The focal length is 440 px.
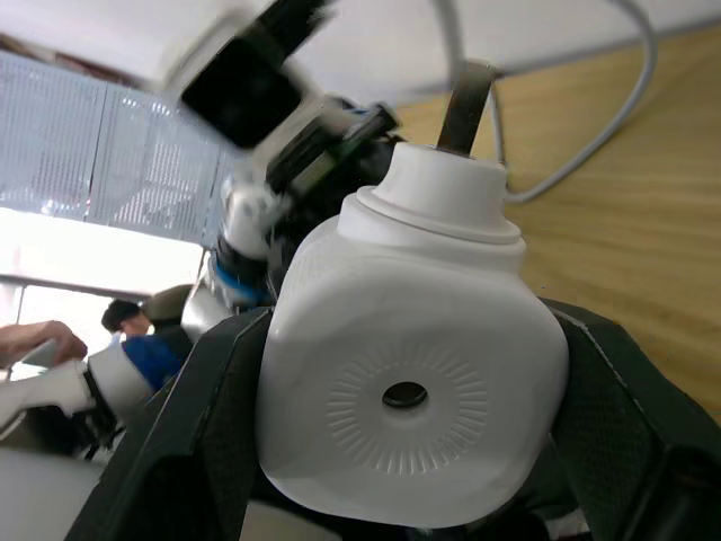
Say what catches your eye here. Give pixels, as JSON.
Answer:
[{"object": "vent ring", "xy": [406, 395]}]

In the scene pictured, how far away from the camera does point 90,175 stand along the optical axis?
1.286 metres

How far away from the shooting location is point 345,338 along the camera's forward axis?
0.247 feet

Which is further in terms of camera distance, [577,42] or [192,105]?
[577,42]

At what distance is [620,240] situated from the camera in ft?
1.033

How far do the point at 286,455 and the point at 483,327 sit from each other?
0.144ft

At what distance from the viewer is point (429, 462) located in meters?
0.087

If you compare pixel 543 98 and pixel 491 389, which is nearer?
pixel 491 389

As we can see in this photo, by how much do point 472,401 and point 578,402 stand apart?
1.9 cm

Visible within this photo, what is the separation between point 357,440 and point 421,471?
0.049 ft

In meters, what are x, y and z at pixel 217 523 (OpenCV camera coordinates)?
(-0.021, 0.038, 0.066)

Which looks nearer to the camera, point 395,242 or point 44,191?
point 395,242

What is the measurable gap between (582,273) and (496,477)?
29.3cm

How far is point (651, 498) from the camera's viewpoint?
0.061 metres

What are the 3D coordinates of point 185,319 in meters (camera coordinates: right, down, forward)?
(-0.149, 0.042, 0.375)

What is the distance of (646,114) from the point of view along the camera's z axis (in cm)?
31.0

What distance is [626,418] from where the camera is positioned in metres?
0.063

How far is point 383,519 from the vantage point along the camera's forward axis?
0.294ft
